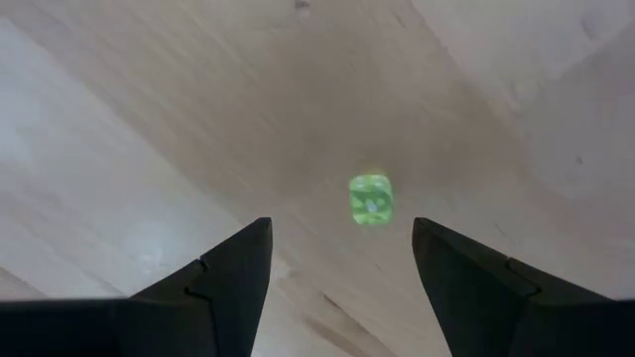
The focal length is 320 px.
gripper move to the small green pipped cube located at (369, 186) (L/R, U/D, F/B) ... right by 0.8 cm; up by 1.2 cm; forward by 1.0 cm
